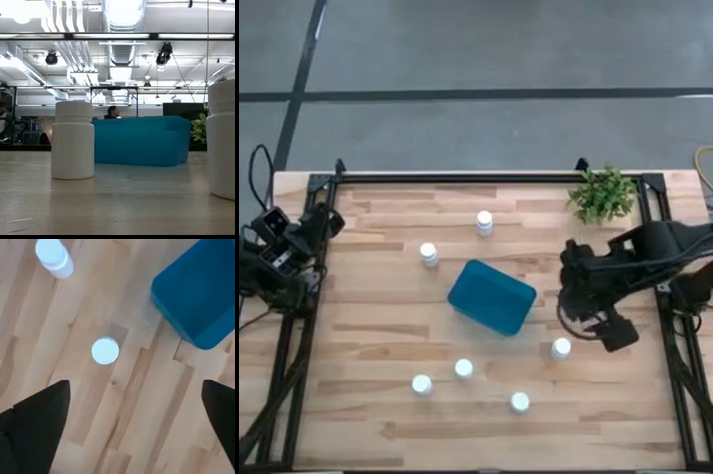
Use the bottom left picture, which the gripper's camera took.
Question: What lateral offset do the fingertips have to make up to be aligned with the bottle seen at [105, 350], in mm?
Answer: left 33 mm

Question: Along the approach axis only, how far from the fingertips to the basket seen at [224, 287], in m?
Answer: about 0.272 m

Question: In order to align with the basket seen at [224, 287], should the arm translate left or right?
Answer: right

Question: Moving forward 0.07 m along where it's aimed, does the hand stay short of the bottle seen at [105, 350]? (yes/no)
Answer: yes

